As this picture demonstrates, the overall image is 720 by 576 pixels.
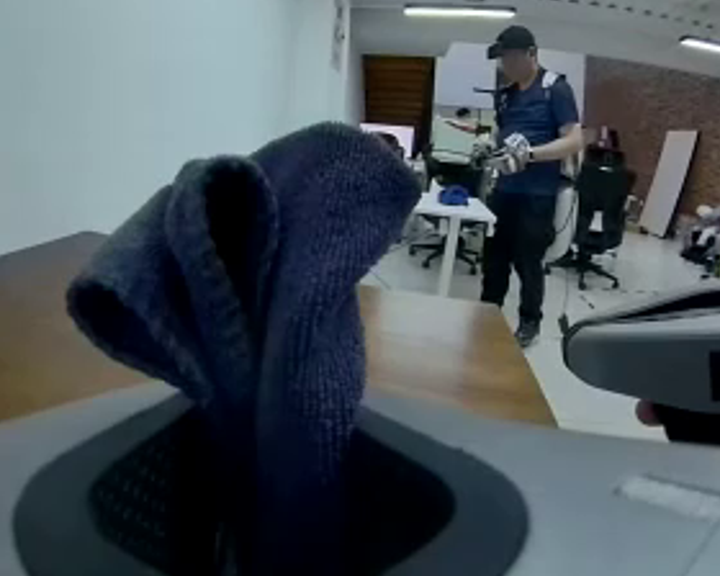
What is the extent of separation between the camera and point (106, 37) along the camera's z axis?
26.38 inches

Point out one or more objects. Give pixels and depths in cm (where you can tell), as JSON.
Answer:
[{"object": "cloth", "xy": [263, 304], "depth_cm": 8.0}, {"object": "person", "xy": [523, 163]}]

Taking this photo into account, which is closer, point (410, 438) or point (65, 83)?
point (410, 438)

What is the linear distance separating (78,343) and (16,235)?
42.7 centimetres

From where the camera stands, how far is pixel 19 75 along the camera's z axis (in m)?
0.487

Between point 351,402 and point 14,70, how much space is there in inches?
33.92

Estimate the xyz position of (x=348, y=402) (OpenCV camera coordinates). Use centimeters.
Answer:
(-0.2, 2.4, 8.4)

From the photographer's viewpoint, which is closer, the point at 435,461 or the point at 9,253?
the point at 435,461

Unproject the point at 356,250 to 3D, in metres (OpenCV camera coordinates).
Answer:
(-0.001, -0.008, 0.083)

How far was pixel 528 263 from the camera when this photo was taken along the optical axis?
6.775ft

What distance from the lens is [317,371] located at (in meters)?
0.078

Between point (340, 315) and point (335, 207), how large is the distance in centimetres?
2.3

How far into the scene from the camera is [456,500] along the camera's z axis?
0.244 feet

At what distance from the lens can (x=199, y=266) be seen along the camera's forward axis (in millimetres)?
73

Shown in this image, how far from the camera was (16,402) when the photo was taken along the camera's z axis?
30.4cm

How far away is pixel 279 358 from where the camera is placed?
7.7 cm

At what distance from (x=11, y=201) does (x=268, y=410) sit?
2.787 ft

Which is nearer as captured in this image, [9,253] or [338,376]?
[338,376]
